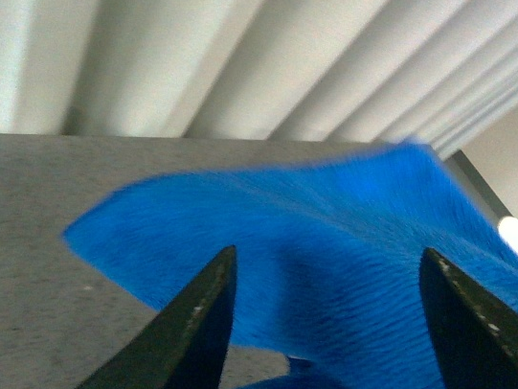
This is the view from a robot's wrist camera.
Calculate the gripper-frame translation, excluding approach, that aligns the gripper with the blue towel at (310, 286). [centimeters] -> 0.2 centimetres to the left, 2.4 centimetres down
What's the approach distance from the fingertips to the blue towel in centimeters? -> 1.5 centimetres
